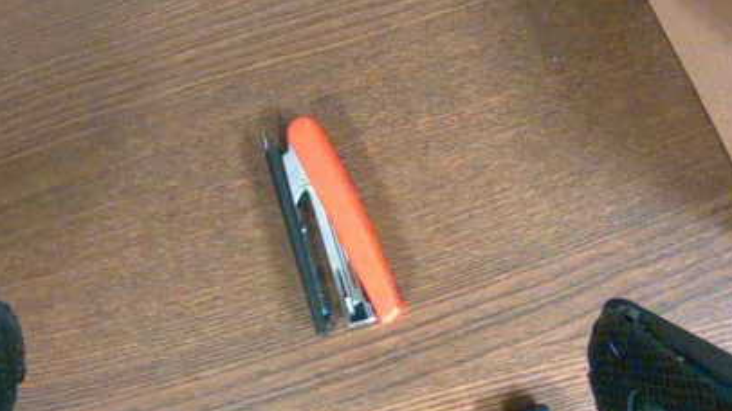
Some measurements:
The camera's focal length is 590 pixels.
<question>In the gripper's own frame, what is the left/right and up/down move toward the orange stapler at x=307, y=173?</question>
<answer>left by 0.1 cm, then down by 7.2 cm</answer>
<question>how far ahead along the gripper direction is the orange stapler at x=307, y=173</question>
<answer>16.8 cm</answer>
